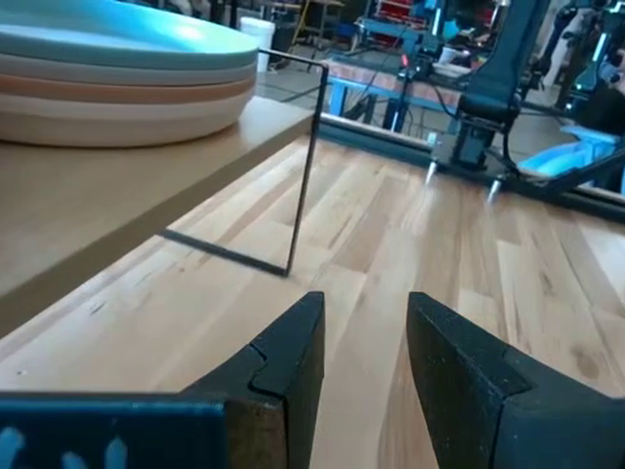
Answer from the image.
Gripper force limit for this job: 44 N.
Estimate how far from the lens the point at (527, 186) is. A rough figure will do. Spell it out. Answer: six hundred eighty-two millimetres
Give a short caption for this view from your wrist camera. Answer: Gripper facing stacked plates in a workshop
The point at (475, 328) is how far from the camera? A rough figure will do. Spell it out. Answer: eighty-one millimetres
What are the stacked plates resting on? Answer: A wooden shelf
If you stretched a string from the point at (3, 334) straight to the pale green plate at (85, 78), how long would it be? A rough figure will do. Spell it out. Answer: ninety-four millimetres
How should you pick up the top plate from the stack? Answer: Grip it gently by the rim and lift it slowly while keeping it level.
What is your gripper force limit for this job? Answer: The gripper force limit is 44 N.
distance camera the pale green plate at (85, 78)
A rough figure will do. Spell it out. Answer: one hundred fifty-three millimetres
